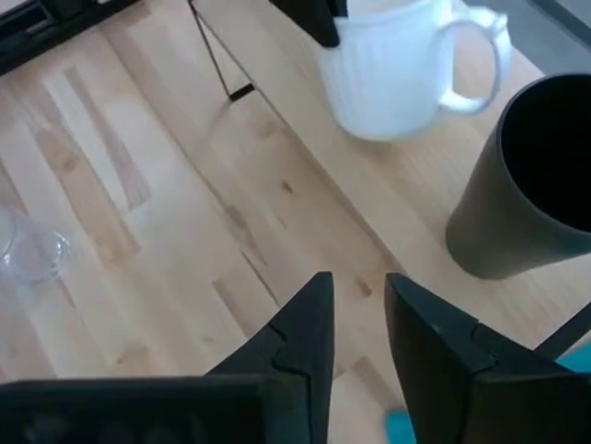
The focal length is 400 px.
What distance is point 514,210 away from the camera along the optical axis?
15.9 centimetres

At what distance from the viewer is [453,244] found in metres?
0.26

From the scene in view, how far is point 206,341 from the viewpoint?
0.42 meters

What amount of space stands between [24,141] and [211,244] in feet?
0.95

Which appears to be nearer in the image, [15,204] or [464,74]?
[464,74]

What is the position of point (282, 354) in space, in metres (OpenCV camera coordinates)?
(-0.002, 0.021, 0.063)

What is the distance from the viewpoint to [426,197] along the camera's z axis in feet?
0.95

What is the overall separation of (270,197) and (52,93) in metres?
0.34

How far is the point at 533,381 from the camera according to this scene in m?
0.05

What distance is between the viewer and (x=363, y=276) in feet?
1.39

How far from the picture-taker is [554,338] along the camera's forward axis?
0.789 ft

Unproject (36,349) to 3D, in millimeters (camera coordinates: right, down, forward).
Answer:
(-269, 133, 441)

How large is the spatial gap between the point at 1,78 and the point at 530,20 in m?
1.83

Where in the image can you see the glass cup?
(6,247)

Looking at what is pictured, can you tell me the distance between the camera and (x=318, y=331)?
72 millimetres

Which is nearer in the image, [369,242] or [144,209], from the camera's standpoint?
[369,242]

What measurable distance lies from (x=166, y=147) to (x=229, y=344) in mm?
251

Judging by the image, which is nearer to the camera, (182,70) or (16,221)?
(16,221)
